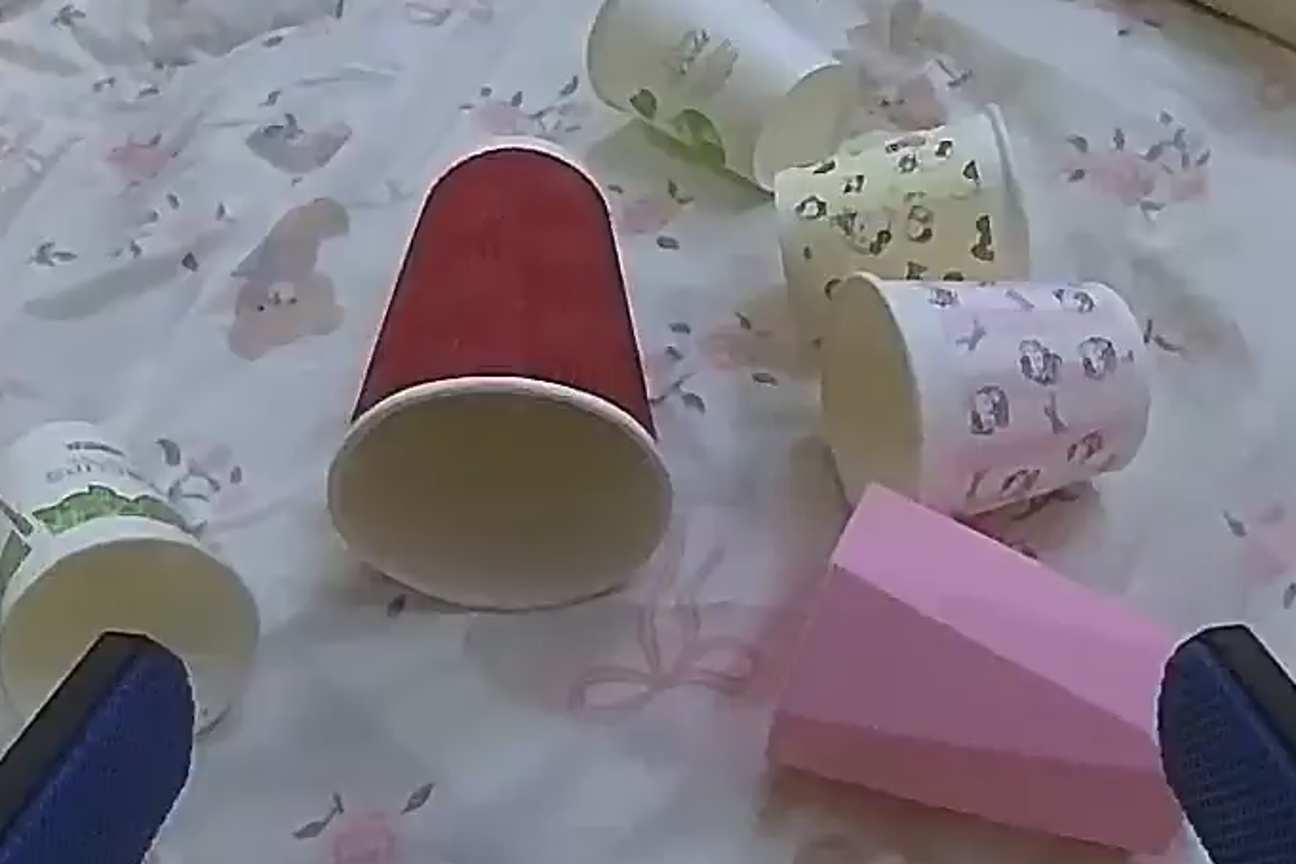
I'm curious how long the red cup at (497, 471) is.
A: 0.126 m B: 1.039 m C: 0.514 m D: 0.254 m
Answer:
A: 0.126 m
